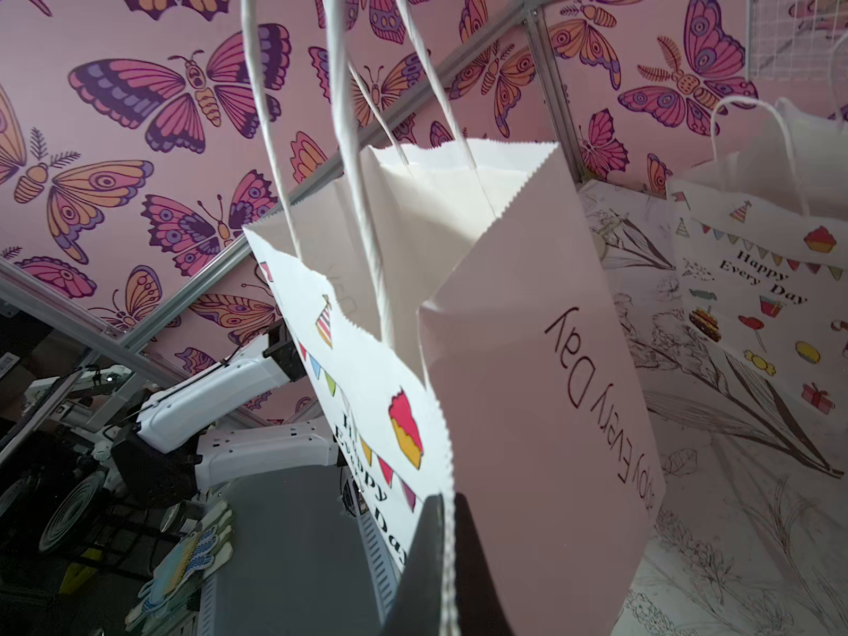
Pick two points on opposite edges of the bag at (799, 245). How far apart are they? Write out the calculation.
True size ≈ 24.2 cm
Endpoints: (745, 359), (839, 162)
Size in pixels = √((839 − 745)² + (359 − 162)²) = 218 px
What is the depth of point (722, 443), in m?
0.46
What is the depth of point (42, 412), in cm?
68.6
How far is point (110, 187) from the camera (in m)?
0.59
